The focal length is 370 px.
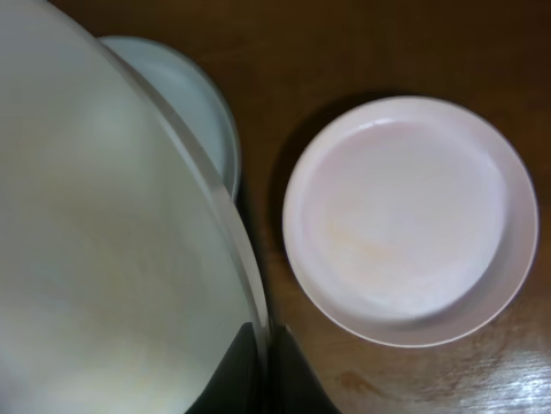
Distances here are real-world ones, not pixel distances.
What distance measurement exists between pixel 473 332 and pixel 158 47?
1.126ft

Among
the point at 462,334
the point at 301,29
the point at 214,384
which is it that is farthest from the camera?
the point at 301,29

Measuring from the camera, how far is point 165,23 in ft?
1.039

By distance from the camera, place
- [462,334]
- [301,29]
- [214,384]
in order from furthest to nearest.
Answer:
[301,29], [462,334], [214,384]

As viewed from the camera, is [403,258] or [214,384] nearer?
[214,384]

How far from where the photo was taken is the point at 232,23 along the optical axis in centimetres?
31.3

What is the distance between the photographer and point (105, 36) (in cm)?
31.9

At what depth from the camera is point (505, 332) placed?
0.290 m

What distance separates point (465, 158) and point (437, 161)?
0.83 inches

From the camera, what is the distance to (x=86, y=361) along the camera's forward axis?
13.5 cm

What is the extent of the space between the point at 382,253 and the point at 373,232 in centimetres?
1.8

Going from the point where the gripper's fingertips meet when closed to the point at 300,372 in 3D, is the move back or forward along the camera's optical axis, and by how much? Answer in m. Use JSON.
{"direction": "back", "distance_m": 0.027}

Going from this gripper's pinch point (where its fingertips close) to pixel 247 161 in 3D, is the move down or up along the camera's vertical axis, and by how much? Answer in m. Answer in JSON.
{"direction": "up", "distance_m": 0.072}

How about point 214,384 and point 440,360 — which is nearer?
point 214,384

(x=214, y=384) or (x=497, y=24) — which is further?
(x=497, y=24)

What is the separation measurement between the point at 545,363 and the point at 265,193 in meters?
0.250

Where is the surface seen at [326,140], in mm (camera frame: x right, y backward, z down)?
(40, -292, -51)

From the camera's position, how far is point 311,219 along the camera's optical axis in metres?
0.298

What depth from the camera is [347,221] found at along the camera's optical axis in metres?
0.297

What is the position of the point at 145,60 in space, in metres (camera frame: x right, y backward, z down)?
(-0.111, -0.311, -0.124)

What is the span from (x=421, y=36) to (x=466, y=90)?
0.186 ft

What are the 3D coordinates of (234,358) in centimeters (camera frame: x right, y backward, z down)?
(-0.8, -7.3, 3.0)

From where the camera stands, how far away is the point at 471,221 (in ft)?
0.958

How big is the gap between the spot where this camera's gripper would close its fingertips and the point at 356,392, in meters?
0.237

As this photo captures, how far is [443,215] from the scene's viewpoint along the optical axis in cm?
29.3

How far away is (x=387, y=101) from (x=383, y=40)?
0.197ft

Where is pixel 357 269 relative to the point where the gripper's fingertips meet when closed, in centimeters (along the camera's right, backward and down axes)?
(6.8, -20.1, 1.5)
